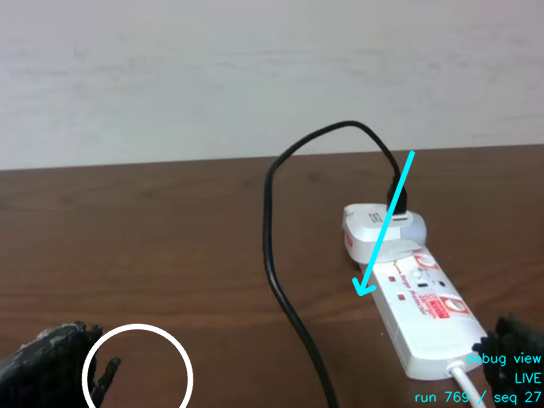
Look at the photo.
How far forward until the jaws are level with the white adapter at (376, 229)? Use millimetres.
231 mm
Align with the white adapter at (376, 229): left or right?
right
